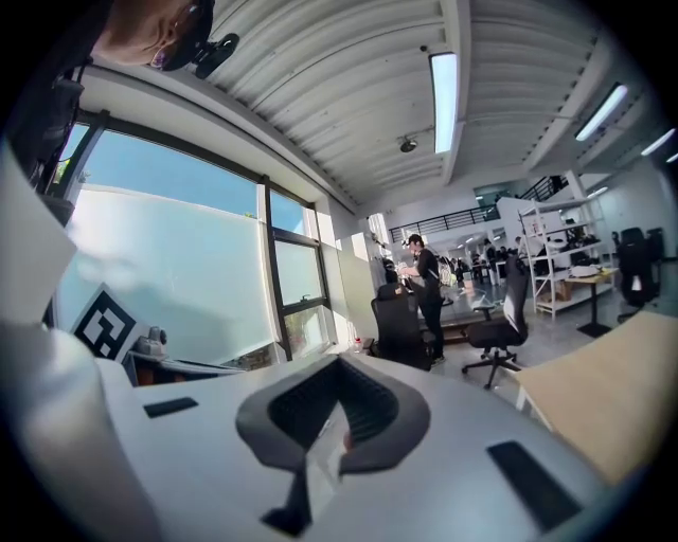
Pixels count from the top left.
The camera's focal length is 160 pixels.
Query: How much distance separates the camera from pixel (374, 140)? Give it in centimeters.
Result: roughly 159.6 cm
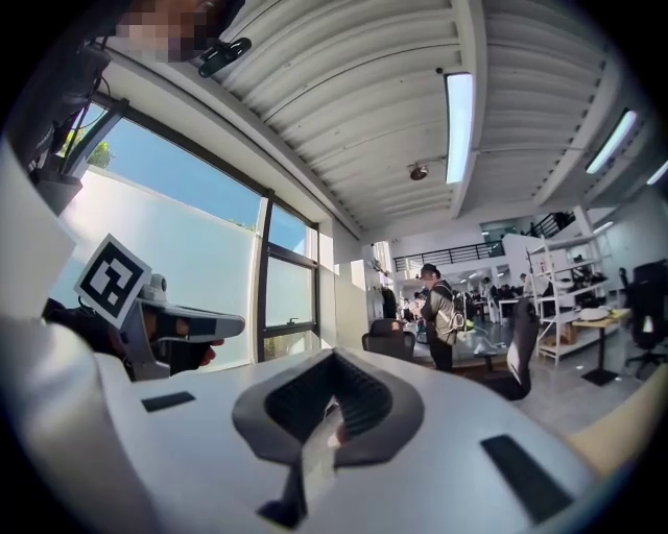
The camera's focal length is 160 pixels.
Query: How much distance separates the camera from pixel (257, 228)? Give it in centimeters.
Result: roughly 146.7 cm
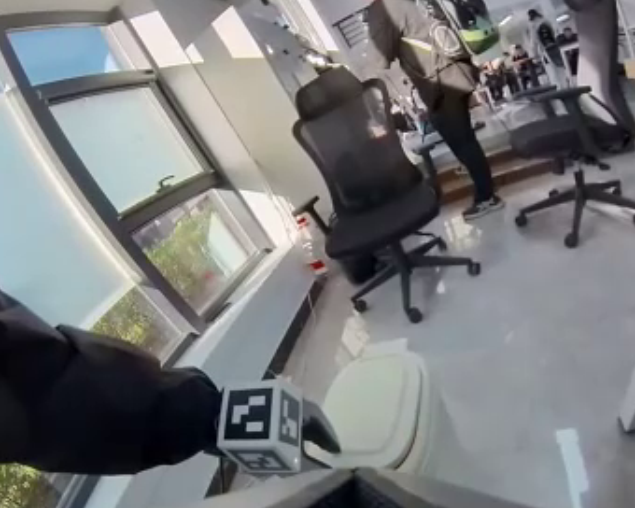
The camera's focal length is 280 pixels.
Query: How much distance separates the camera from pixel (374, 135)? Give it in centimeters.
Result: roughly 135.4 cm
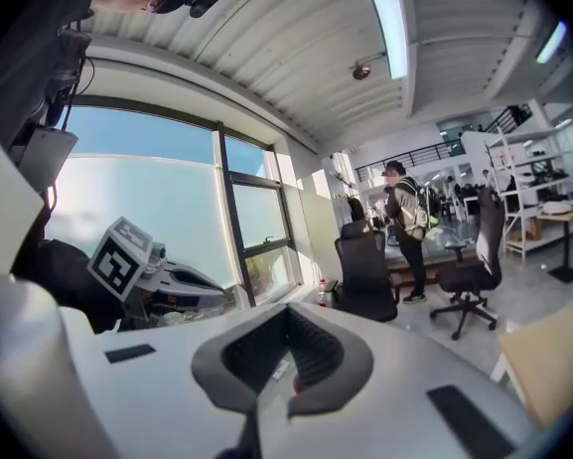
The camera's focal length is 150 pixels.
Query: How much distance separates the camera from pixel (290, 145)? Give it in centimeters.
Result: roughly 208.7 cm
